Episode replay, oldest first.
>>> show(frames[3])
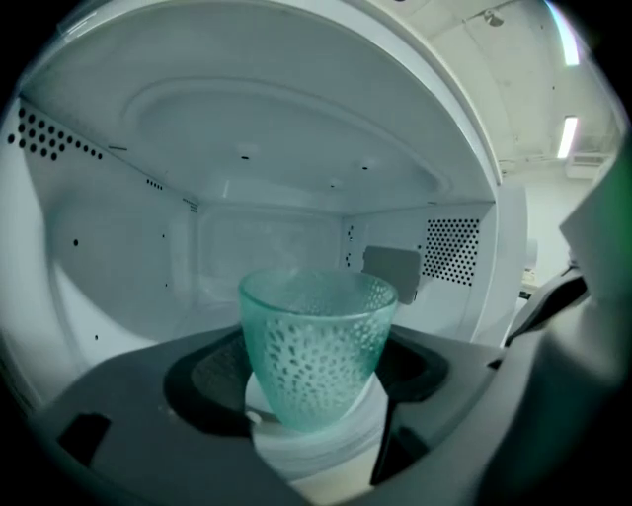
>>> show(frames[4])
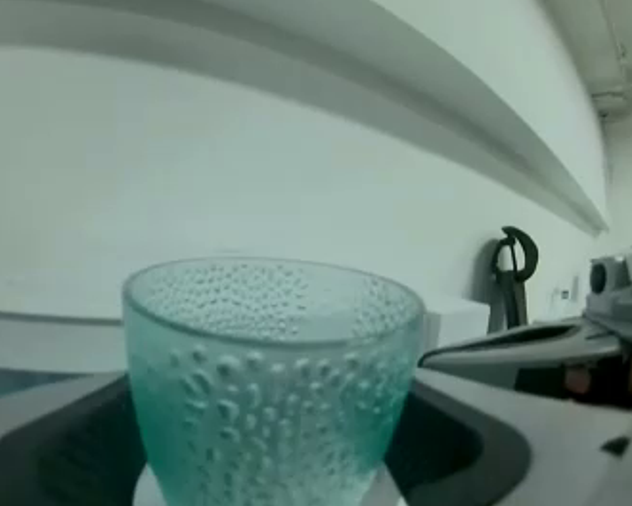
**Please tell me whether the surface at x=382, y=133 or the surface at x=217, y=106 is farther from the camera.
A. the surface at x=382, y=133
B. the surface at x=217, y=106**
A

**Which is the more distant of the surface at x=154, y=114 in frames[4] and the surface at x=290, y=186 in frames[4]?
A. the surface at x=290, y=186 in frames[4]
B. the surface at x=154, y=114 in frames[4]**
A

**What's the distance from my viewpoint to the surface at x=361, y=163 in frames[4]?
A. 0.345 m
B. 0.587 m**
B

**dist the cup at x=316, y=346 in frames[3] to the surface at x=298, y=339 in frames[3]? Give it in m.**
0.007 m

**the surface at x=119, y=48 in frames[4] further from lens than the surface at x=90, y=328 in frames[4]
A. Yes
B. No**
A

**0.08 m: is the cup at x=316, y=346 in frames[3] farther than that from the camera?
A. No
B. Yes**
A

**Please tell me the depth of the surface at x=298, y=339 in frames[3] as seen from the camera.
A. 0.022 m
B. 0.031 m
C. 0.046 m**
C

